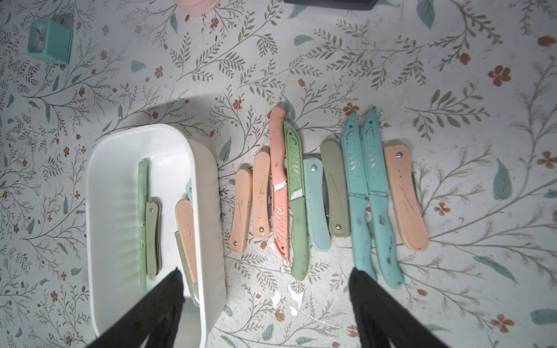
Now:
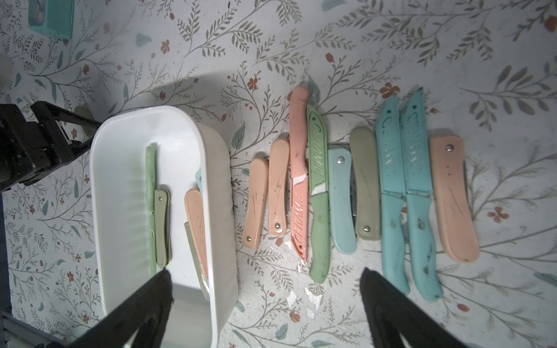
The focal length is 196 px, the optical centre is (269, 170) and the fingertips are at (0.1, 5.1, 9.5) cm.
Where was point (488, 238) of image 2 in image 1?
[436, 229]
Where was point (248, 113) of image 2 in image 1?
[234, 129]
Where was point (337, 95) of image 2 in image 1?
[309, 113]
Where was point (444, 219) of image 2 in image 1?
[400, 215]
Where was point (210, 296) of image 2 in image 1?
[200, 300]
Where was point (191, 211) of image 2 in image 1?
[182, 220]
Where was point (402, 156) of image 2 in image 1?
[363, 163]
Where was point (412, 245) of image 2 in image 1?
[377, 239]
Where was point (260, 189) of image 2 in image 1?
[245, 196]
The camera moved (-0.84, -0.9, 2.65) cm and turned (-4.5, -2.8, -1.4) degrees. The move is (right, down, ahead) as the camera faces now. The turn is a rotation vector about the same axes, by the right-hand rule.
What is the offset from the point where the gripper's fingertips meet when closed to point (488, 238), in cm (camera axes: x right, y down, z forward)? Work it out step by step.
In image 1: (436, 229)
Lens distortion: small
With the camera's turn undone = (436, 229) rotated by (4.5, 2.8, 1.4) degrees = (448, 219)
Disparity in x = 448 - 488 = -40 px
Pixels from centre = 448 - 269 = 179 px
Depth = (focal length · move right - pixels from centre · move ahead) / disparity = (196 · (-0.84) - 179 · 2.65) / (-40) = (-164.64 - 474.35) / (-40) = -638.99 / (-40) = 16.0 cm
Right of the camera ≈ 18.0 cm
Down from the camera ≈ 5.2 cm
From the fingertips = (right, down, depth) - fingertips = (18.0, 5.2, 16.0) - (0.1, 5.1, 9.5) = (17.9, 0.1, 6.5) cm
Is that point where the fingertips would close? no
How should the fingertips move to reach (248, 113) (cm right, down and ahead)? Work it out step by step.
In image 1: (234, 129)
Lens distortion: small
With the camera's turn undone = (234, 129) rotated by (4.5, 2.8, 1.4) degrees = (244, 112)
Disparity in x = 244 - 248 = -4 px, too small to triangulate
Depth by eye ≈ 22.8 cm
Right of the camera ≈ -2.5 cm
Down from the camera ≈ -6.2 cm
From the fingertips = (right, down, depth) - fingertips = (-2.5, -6.2, 22.8) - (0.1, 5.1, 9.5) = (-2.6, -11.3, 13.3) cm
Is that point where the fingertips would close? no
